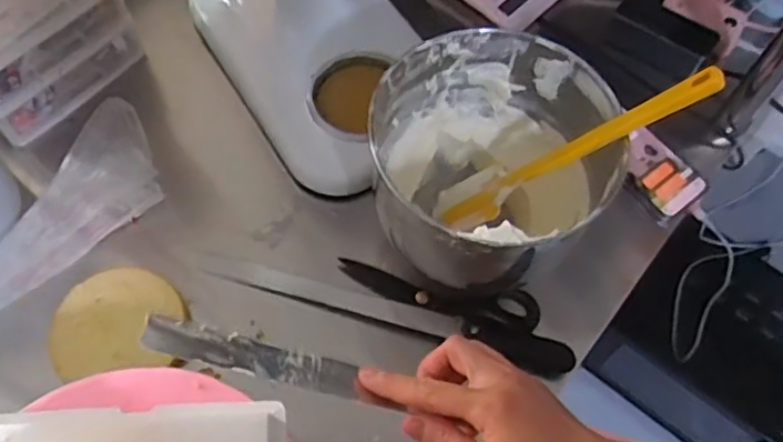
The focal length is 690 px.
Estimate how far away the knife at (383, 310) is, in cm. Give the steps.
Edge pixels: (208, 256), (573, 369)
True span across the line of sight ≈ 39.7 cm
Span in pixels = √((573 − 208)² + (369 − 256)²) = 382 px
Depth = focal length × true span / span in pixels = 690 × 39.7 / 382 = 71.7 cm
